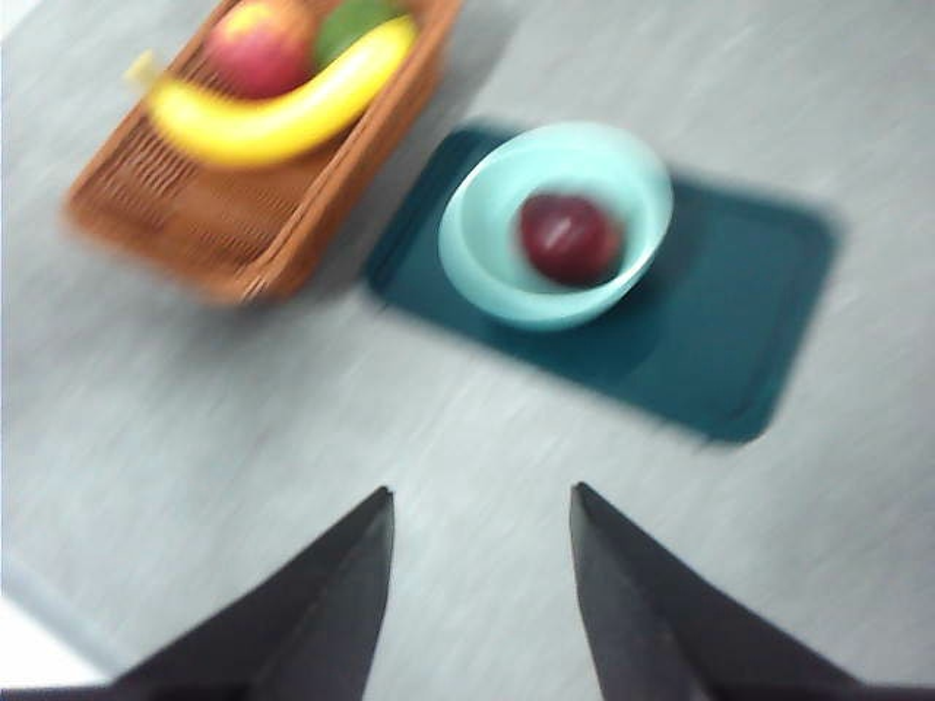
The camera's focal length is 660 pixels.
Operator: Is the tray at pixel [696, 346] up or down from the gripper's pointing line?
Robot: It's down in the gripper's frame.
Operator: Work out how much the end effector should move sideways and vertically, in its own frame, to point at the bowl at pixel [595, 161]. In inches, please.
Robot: It's 2.6 inches right and 1.4 inches up.
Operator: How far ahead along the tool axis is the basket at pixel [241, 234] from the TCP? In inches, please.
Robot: About 14.6 inches along the axis.
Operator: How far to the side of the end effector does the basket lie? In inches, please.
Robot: About 6.8 inches left.
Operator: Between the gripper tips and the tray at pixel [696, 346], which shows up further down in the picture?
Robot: The gripper tips are further down in the picture.
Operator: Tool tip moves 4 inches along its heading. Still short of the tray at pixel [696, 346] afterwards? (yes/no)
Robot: yes
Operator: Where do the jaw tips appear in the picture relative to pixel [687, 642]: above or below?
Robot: In the picture, the jaw tips are above pixel [687, 642].
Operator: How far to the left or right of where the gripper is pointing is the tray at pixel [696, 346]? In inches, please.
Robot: It comes to 4.8 inches right.
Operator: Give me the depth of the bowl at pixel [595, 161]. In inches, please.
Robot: Roughly 15.0 inches from the viewpoint.
